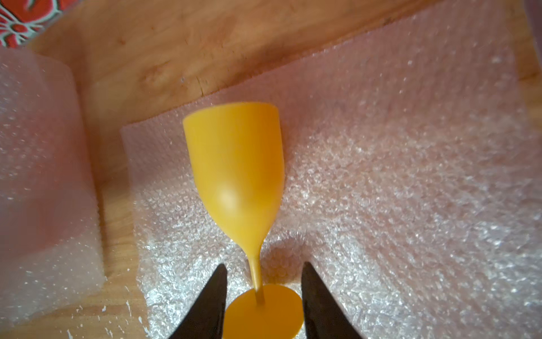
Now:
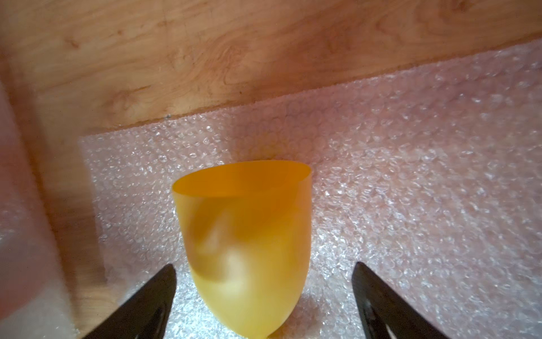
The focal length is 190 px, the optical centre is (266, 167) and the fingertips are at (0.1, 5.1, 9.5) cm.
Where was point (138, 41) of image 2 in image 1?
[164, 31]
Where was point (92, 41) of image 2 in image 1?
[134, 38]
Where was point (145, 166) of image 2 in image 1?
[168, 142]
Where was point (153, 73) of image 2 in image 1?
[173, 51]
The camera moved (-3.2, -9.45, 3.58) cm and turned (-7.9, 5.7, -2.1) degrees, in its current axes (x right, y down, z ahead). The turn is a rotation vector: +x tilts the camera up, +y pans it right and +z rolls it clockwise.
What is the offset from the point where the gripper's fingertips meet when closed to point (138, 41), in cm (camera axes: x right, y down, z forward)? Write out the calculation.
Same point in image 1: (164, 31)
Lens distortion: small, but non-square pixels can throw off triangulation
Estimated depth ≈ 17.1 cm
Right of the camera ≈ -11.5 cm
Down from the camera ≈ -10.5 cm
Offset = (right, down, depth) − fingertips = (-11.5, -10.5, 17.1) − (0.1, 5.1, 9.5) = (-11.6, -15.6, 7.6) cm
Between the fingers? no
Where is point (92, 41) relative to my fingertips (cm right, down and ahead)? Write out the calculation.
Same point in image 1: (134, 38)
Lens distortion: small, but non-square pixels can throw off triangulation
Estimated depth ≈ 18.3 cm
Right of the camera ≈ -16.8 cm
Down from the camera ≈ -11.3 cm
Offset = (right, down, depth) − fingertips = (-16.8, -11.3, 18.3) − (0.1, 5.1, 9.5) = (-16.9, -16.4, 8.8) cm
Between the fingers? no
